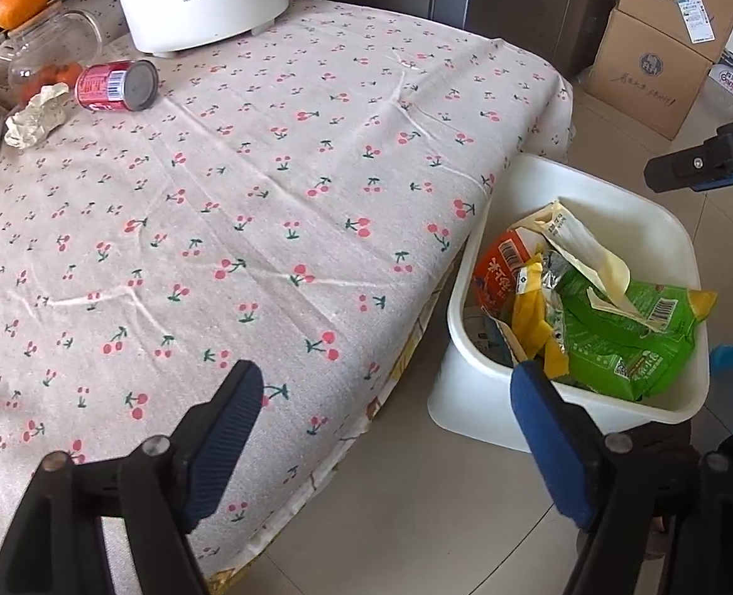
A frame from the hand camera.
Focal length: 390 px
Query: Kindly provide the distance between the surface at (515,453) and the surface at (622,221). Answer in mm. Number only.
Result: 301
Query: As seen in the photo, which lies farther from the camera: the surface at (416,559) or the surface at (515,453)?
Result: surface at (515,453)
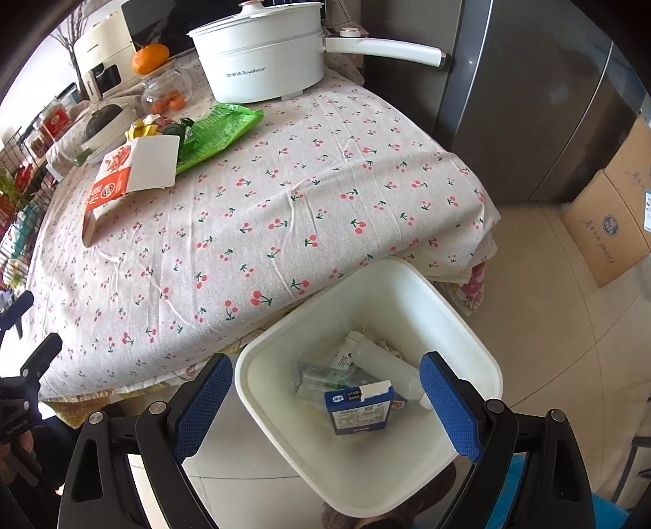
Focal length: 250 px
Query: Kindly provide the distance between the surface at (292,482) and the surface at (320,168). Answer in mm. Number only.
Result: 537
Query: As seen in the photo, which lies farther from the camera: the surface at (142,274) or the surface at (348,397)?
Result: surface at (348,397)
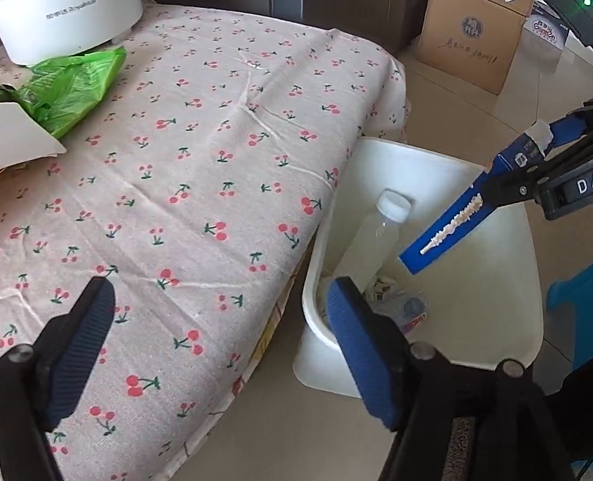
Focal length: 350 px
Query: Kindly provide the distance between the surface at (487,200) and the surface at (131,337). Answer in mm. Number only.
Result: 220
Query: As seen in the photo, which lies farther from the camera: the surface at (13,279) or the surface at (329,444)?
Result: surface at (329,444)
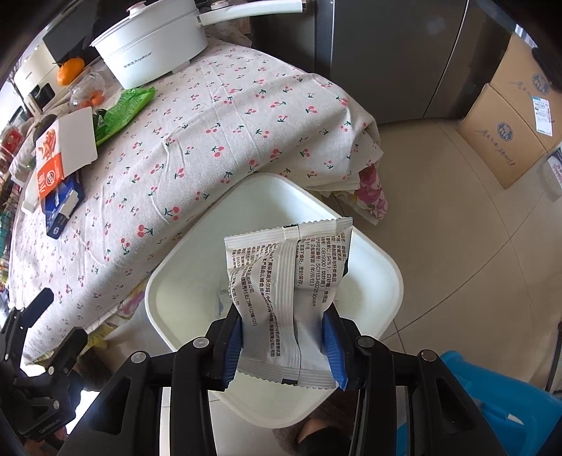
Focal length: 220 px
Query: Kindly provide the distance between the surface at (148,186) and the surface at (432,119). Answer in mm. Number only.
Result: 937
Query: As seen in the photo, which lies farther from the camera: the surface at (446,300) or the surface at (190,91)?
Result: surface at (446,300)
